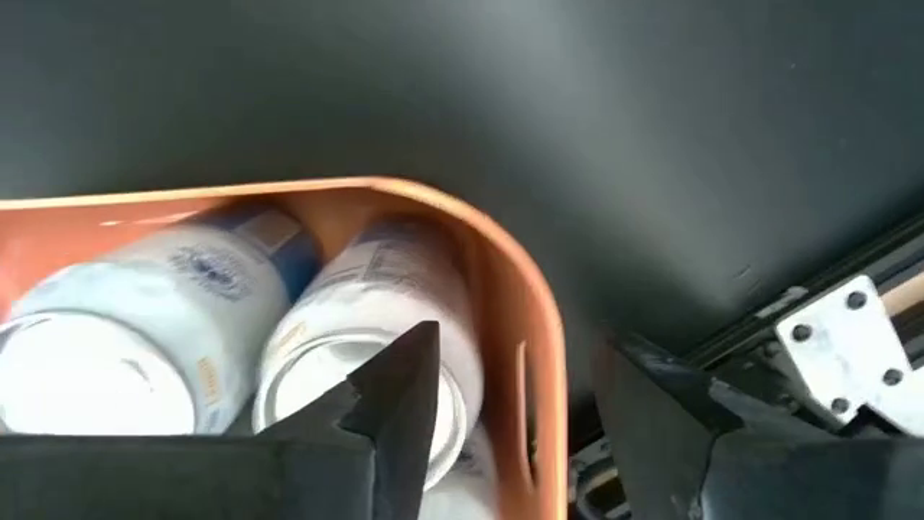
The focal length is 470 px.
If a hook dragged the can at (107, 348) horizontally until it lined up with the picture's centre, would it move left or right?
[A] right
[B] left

A

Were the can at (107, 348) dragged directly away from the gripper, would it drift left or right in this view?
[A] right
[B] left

B

